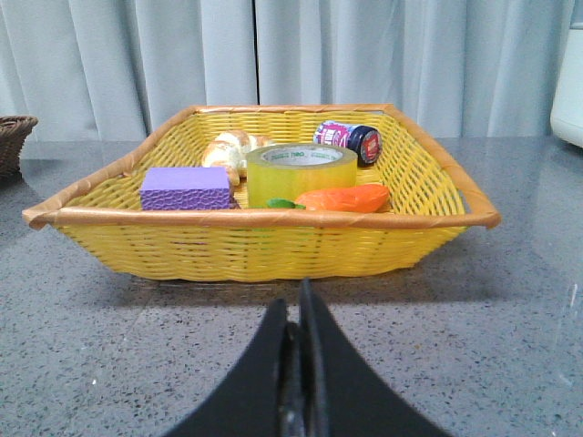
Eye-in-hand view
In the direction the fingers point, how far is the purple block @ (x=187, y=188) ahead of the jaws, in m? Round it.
0.20m

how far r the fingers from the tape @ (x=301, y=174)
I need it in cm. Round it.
29cm

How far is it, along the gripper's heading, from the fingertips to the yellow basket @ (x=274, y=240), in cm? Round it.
16cm

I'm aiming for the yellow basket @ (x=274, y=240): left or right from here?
left

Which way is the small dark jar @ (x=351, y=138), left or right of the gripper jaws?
right

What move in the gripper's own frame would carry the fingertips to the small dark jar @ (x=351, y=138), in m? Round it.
right: 0.07m / down: 0.04m / forward: 0.44m

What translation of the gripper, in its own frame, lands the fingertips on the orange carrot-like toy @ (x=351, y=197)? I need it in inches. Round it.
right: 2in / down: 2in / forward: 10in

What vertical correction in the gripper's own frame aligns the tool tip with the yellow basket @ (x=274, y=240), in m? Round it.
down: 0.05m

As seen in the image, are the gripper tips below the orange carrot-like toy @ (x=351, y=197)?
yes

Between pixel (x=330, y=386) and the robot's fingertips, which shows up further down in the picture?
pixel (x=330, y=386)

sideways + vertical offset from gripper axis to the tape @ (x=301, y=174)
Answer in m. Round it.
right: 0.01m / down: 0.04m

